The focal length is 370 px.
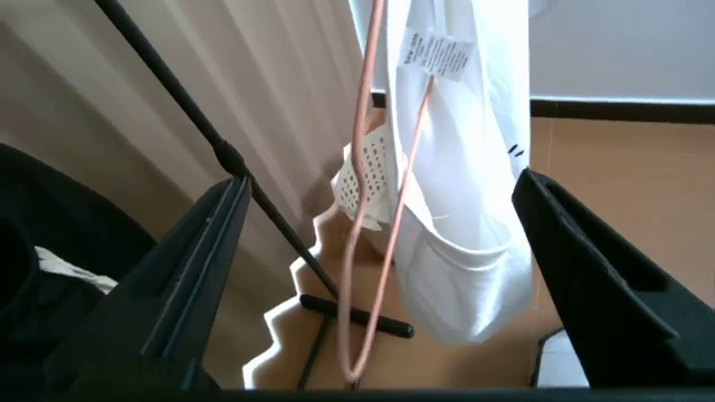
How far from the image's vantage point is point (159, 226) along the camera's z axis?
2.432ft

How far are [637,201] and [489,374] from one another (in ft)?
2.373

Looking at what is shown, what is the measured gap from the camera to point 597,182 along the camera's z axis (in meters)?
1.220

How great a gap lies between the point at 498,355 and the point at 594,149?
0.826 meters

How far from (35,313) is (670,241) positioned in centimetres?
139.9

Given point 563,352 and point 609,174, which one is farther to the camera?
point 609,174

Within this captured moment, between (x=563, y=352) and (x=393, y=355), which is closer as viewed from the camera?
(x=563, y=352)

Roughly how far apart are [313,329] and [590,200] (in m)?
1.028

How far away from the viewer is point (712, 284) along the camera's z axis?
0.949 meters

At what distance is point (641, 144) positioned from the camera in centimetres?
124.9

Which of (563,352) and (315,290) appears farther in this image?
(315,290)

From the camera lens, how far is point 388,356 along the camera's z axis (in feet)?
3.653

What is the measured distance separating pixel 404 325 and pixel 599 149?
0.939 meters

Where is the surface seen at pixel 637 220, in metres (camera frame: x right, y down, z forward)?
(0.872, 0.061, 1.104)

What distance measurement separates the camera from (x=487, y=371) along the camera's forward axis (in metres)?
1.004

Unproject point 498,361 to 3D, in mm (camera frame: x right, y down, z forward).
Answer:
(406, 451, 1010)

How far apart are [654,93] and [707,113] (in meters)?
0.168

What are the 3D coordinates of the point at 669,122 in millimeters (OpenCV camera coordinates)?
(1099, -274, 1250)

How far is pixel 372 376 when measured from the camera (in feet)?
3.585

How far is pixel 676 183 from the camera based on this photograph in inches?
44.49

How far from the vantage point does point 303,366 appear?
116.4cm
